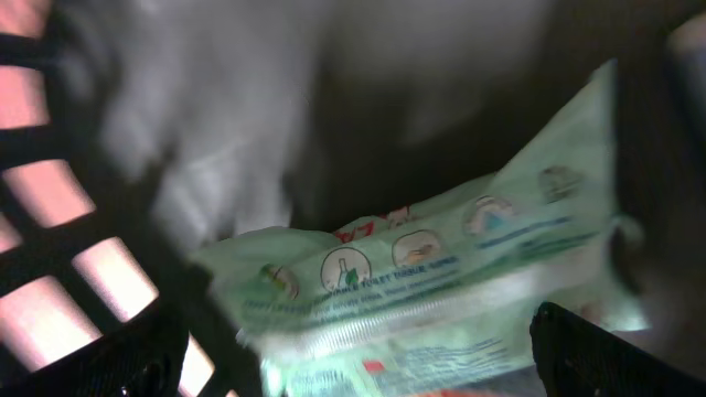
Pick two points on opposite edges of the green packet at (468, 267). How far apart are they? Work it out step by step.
Real span ~ 10.2 cm
Edge pixels: (262, 361), (615, 200)
Span in pixels = sqrt((615 - 262)**2 + (361 - 200)**2) = 388 px
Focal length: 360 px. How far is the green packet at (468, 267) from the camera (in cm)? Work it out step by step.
Depth = focal length * real span / span in pixels = 360 * 10.2 / 388 = 9.5 cm
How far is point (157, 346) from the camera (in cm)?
8.6
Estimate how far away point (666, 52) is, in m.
0.097
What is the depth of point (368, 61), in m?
0.107
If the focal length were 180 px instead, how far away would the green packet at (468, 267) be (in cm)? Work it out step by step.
Depth = focal length * real span / span in pixels = 180 * 10.2 / 388 = 4.7 cm
